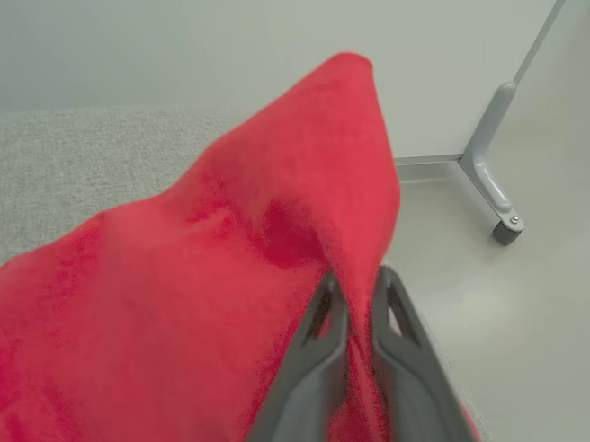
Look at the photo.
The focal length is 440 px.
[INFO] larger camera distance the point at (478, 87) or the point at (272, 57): The point at (478, 87).
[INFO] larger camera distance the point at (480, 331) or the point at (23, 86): The point at (480, 331).
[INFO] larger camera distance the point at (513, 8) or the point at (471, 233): The point at (471, 233).
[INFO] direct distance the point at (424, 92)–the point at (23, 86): 54.1 cm.
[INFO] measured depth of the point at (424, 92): 70.7 cm.
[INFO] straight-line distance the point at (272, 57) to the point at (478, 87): 37.7 cm.
